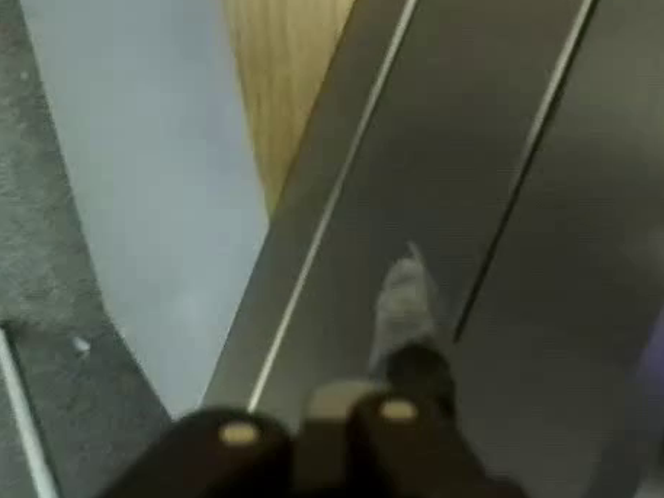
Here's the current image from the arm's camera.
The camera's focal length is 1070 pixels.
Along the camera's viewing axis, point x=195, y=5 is 0.364 m out.
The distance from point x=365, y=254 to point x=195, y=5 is 0.121 m.
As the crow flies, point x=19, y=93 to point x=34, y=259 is 0.183 m.
